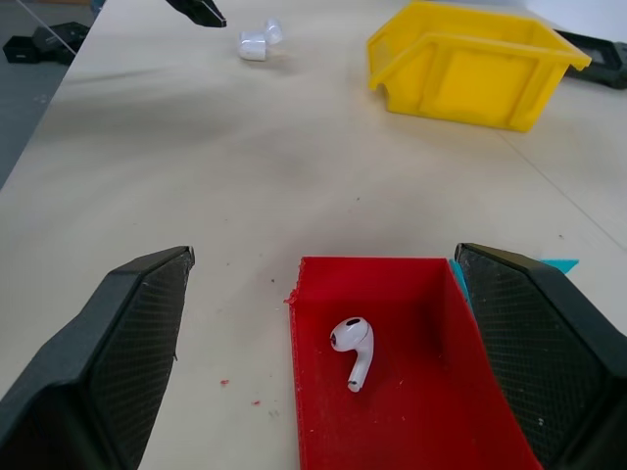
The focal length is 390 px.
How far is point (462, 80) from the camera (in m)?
0.353
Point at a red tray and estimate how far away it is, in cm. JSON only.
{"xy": [429, 410], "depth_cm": 17.1}
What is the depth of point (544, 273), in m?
0.075
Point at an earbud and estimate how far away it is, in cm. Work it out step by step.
Position in the image: (354, 333)
Edge pixels: (345, 320), (366, 374)
Size in pixels = sqrt((366 - 345)^2 + (374 - 320)^2) = 58 px
Actual size: about 2.7 cm
Depth = focal length * actual size / size in pixels = 390 * 2.7 / 58 = 18.2 cm
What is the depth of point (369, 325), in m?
0.185
